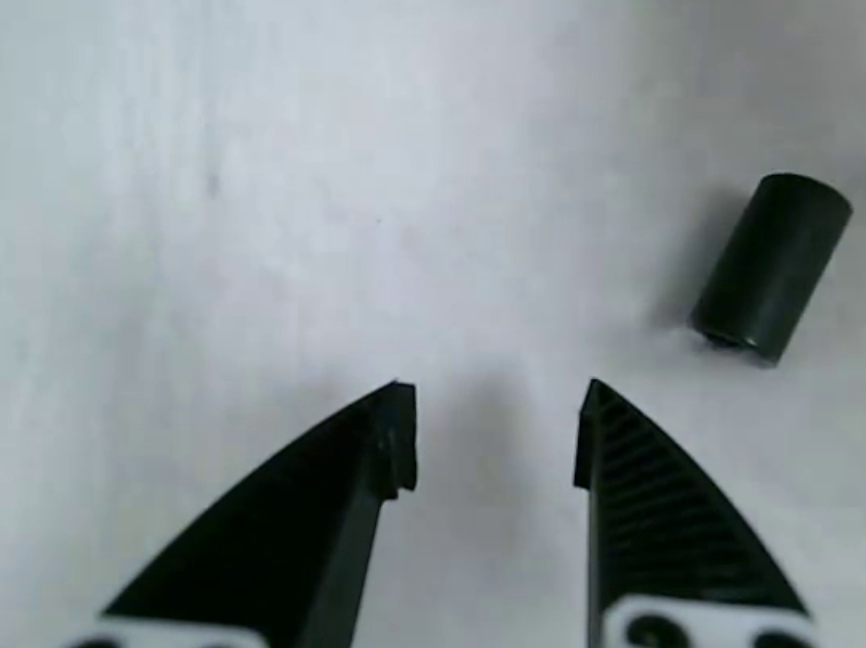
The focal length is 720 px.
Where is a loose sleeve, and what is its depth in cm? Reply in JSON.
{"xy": [770, 290], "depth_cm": 13.3}
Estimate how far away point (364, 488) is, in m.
0.11
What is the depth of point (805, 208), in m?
0.14
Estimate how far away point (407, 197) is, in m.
0.17
